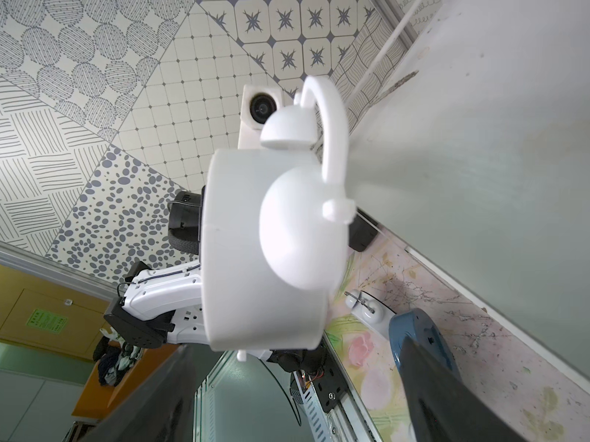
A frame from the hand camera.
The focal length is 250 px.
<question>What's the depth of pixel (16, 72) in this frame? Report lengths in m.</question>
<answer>0.48 meters</answer>
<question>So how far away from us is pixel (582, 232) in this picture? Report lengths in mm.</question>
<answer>91 millimeters</answer>
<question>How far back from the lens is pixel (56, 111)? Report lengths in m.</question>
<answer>0.52 meters</answer>
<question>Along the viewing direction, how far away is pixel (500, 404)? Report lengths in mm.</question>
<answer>324 millimeters</answer>
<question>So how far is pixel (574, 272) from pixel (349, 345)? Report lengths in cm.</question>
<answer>50 centimeters</answer>
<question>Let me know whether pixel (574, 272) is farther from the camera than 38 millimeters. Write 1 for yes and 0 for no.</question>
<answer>1</answer>
